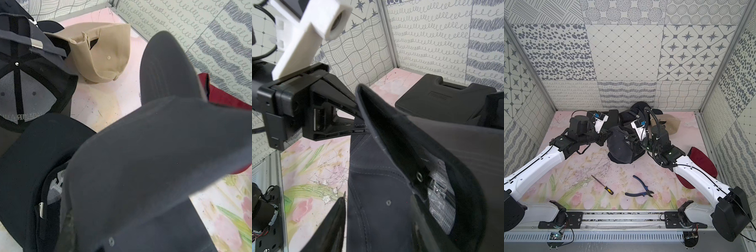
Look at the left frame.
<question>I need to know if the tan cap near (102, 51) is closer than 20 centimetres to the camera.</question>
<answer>No</answer>
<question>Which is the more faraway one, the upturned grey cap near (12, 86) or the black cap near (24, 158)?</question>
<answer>The upturned grey cap</answer>
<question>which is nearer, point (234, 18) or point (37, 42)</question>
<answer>Point (37, 42)</answer>
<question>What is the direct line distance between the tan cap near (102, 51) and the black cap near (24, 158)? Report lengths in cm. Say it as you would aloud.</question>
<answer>Thirty-four centimetres</answer>
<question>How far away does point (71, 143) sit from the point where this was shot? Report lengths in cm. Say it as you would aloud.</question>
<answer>Thirty centimetres</answer>
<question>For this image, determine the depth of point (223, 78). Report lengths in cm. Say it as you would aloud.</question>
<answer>Seventy centimetres</answer>
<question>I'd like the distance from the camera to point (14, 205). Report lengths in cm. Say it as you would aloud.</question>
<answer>Twenty-four centimetres</answer>
